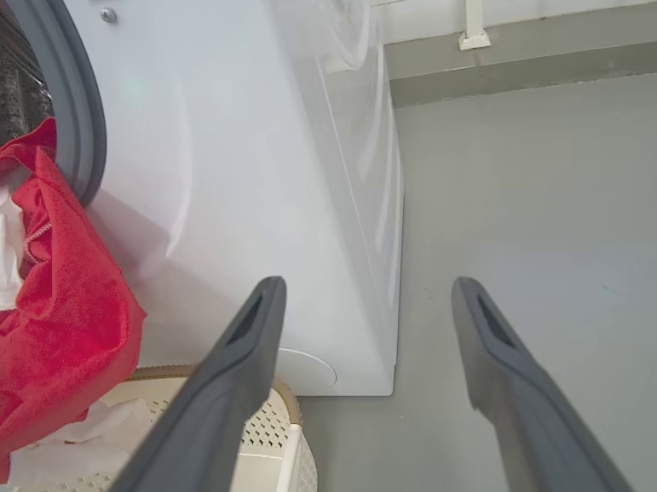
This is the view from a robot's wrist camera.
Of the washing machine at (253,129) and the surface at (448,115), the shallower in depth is the washing machine at (253,129).
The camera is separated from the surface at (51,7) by 22.0 cm.
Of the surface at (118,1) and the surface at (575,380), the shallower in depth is the surface at (118,1).
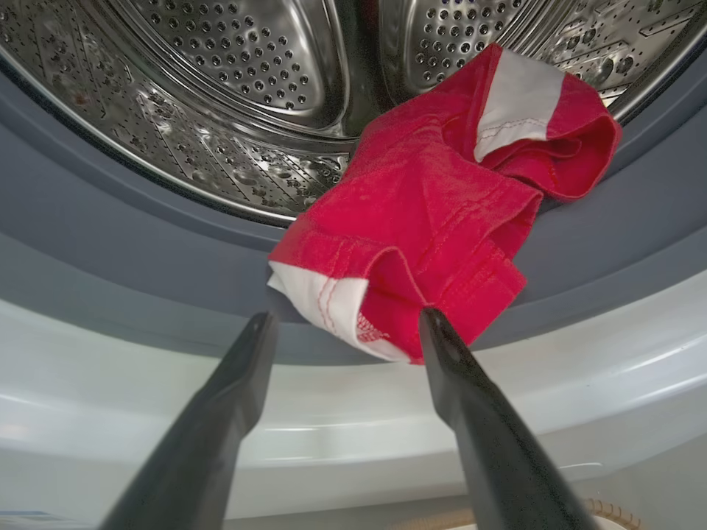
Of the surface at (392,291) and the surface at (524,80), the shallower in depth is the surface at (392,291).
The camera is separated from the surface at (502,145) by 16.5 cm.
